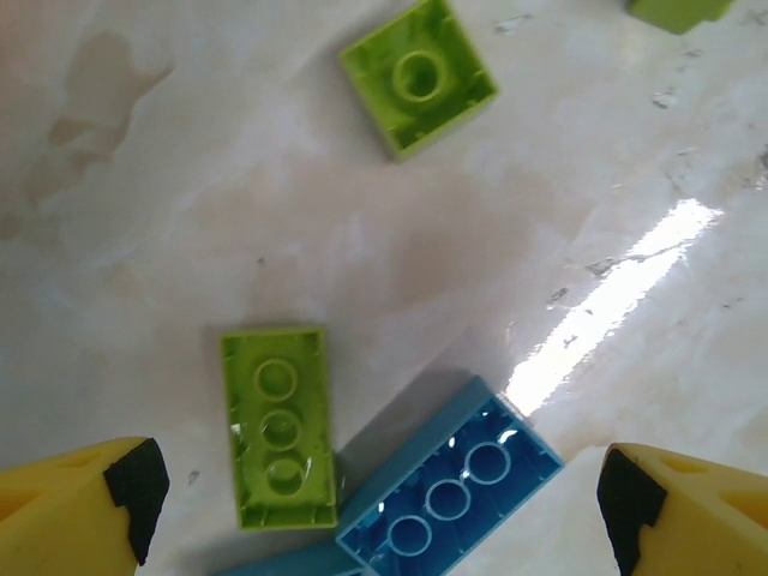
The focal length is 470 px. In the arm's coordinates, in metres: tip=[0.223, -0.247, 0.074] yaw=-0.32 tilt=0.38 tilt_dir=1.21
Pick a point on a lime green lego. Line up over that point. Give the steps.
Lime green lego: pixel (276, 369)
Where the gripper would land: (375, 382)
Error right in the image: about -0.031 m
Error up in the image: about 0.005 m
Image right, in the arm's axes = (cos(yaw), sin(yaw)) = (cos(-0.32), sin(-0.32)) = (0.949, -0.315)
Image up, in the arm's axes = (-sin(yaw), cos(yaw)) = (0.315, 0.949)
Move = error right * image right + error up * image up = -0.031 * (0.949, -0.315) + 0.005 * (0.315, 0.949) = (-0.028, 0.015) m
New position = tip + move = (0.223, -0.247) + (-0.028, 0.015) = (0.195, -0.232) m
Distance to move = sqrt((-0.028)^2 + 0.015^2) = 0.032 m
Already lined up (within 0.02 m)? 0.032 >= 0.02, so no
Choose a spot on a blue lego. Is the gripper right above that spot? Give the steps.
Blue lego: pixel (473, 462)
Where the gripper would land: (375, 382)
Error right in the image: about 0.029 m
Error up in the image: about -0.021 m
Image right, in the arm's axes = (cos(yaw), sin(yaw)) = (cos(-0.32), sin(-0.32)) = (0.949, -0.315)
Image up, in the arm's axes = (-sin(yaw), cos(yaw)) = (0.315, 0.949)
Move = error right * image right + error up * image up = 0.029 * (0.949, -0.315) + (-0.021) * (0.315, 0.949) = (0.021, -0.029) m
New position = tip + move = (0.223, -0.247) + (0.021, -0.029) = (0.244, -0.276) m
Distance to move = sqrt(0.021^2 + (-0.029)^2) = 0.036 m
Lined up (within 0.02 m)? 0.036 >= 0.02, so no
